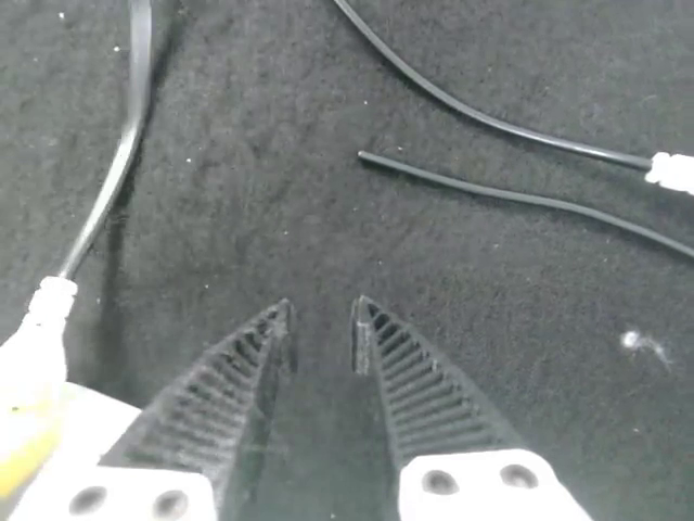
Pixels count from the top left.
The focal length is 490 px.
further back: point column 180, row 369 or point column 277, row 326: point column 180, row 369
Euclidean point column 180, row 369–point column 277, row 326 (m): 0.059
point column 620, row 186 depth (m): 0.145
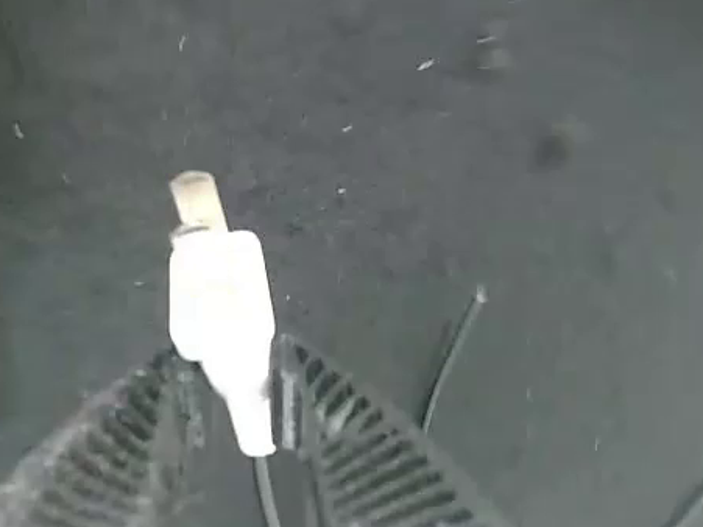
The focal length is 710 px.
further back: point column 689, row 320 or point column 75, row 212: point column 689, row 320
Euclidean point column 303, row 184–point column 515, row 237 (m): 0.097
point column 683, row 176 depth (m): 0.343
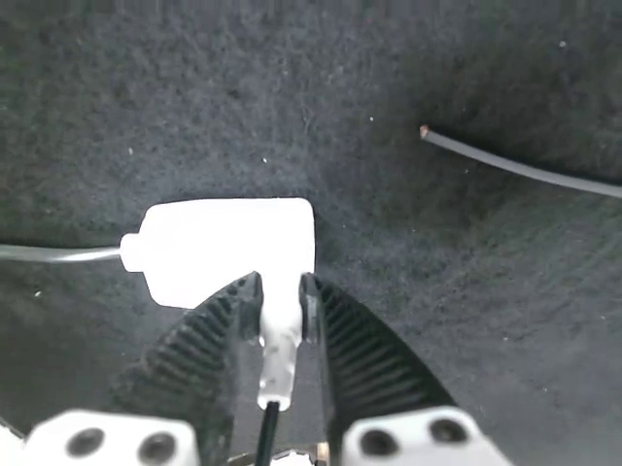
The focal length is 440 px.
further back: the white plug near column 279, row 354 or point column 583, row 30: white plug near column 279, row 354
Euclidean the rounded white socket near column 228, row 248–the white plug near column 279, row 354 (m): 0.034
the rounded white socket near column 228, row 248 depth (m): 0.129
